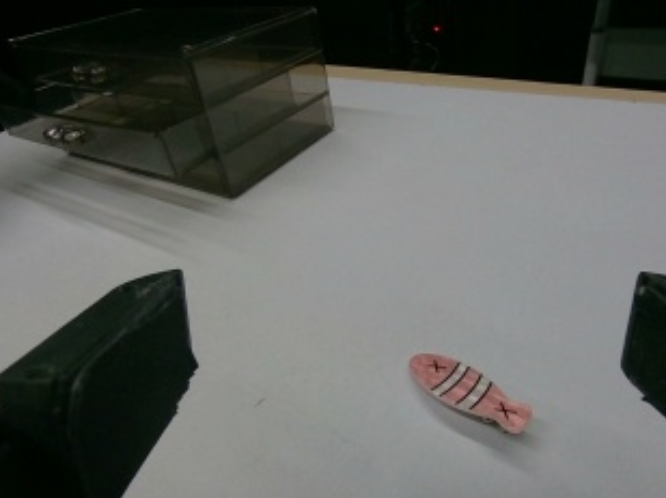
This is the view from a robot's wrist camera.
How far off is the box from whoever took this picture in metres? Estimated at 0.305 m.
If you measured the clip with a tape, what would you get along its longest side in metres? I'd put the clip at 0.053 m.
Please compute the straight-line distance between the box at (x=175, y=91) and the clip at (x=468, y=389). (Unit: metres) ~0.259 m
